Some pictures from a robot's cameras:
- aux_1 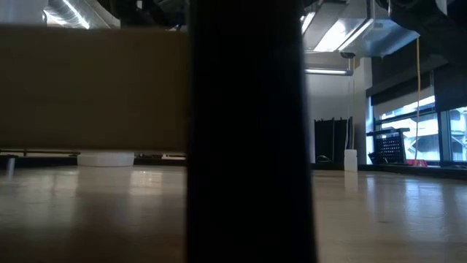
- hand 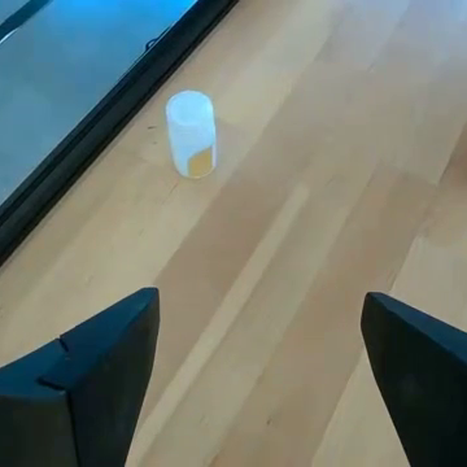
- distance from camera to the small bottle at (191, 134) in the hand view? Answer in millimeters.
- Roughly 281 millimetres
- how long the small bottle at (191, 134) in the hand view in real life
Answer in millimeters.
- Roughly 65 millimetres
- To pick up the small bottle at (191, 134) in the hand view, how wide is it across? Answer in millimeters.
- Roughly 34 millimetres
